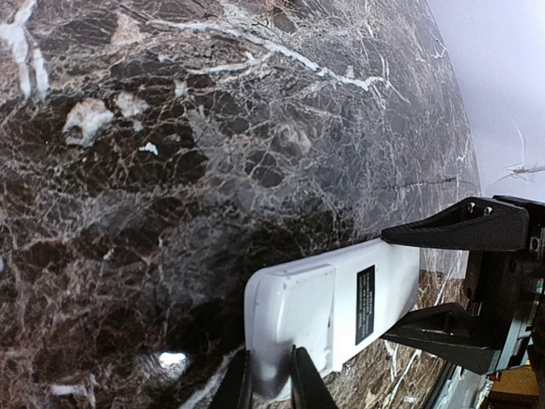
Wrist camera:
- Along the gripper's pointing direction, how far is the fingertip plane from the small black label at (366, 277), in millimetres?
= 41
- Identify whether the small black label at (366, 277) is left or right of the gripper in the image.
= right
